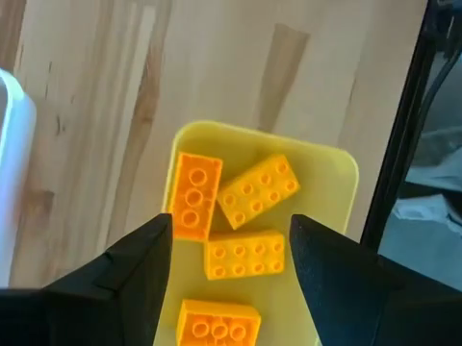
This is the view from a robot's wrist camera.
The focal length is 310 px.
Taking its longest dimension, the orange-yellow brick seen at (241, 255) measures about 2.7 inches.
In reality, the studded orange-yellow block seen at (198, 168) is 1.2 inches wide.
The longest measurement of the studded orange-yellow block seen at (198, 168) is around 2.5 inches.
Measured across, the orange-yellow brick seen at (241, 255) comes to 1.4 inches.
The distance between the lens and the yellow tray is 9.5 inches.
